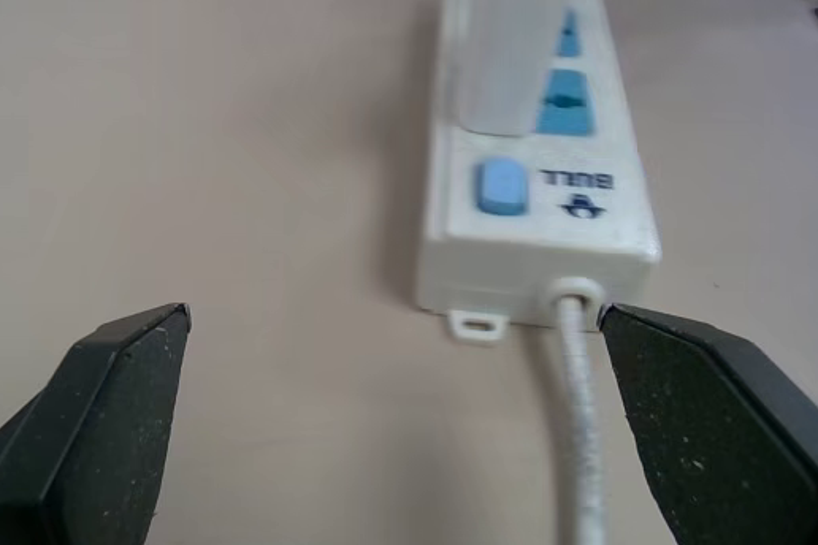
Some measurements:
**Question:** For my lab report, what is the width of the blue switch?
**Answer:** 1.4 cm

